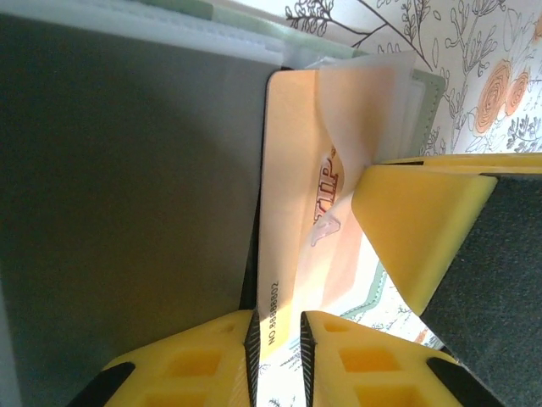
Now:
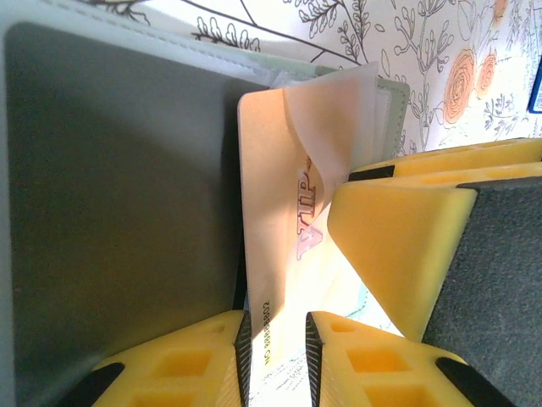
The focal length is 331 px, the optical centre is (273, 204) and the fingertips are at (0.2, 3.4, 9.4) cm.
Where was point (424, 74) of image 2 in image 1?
[466, 74]
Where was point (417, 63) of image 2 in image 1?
[461, 61]
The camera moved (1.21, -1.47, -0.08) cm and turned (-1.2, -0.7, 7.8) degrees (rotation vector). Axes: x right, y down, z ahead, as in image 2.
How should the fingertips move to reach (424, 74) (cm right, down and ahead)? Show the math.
Same point in image 1: (466, 74)
Lens distortion: small
Corrected for the turn = (466, 74) rotated by (1.2, 0.7, -7.8) degrees = (453, 39)
Parallax in y = 39 - 74 = -35 px
Pixels from centre = 39 - 204 = -165 px
Depth = (focal length * move down - pixels from centre * move ahead) / parallax = (331 * (-1.47) - (-165) * (-0.08)) / (-35) = (-486.57 - 13.2) / (-35) = -499.77 / (-35) = 14.3 cm
Right of the camera = (x - centre x) * depth / focal length = (424 - 273) * 14.3 / 331 = 6.5 cm
Down from the camera = (y - centre y) * depth / focal length = (74 - 204) * 14.3 / 331 = -5.6 cm
Offset = (right, down, depth) - fingertips = (6.5, -5.6, 14.3) - (0.2, 3.4, 9.4) = (6.3, -9.0, 4.9) cm
Between the fingers? no
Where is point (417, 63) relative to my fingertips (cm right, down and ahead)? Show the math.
Same point in image 1: (461, 61)
Lens distortion: small
Corrected for the turn = (461, 61) rotated by (1.2, 0.7, -7.8) degrees = (446, 27)
Parallax in y = 27 - 63 = -36 px
Pixels from centre = 27 - 204 = -177 px
Depth = (focal length * move down - pixels from centre * move ahead) / parallax = (331 * (-1.47) - (-177) * (-0.08)) / (-36) = (-486.57 - 14.16) / (-36) = -500.73 / (-36) = 13.9 cm
Right of the camera = (x - centre x) * depth / focal length = (417 - 273) * 13.9 / 331 = 6.0 cm
Down from the camera = (y - centre y) * depth / focal length = (63 - 204) * 13.9 / 331 = -5.9 cm
Offset = (right, down, depth) - fingertips = (6.0, -5.9, 13.9) - (0.2, 3.4, 9.4) = (5.8, -9.3, 4.5) cm
Between the fingers? no
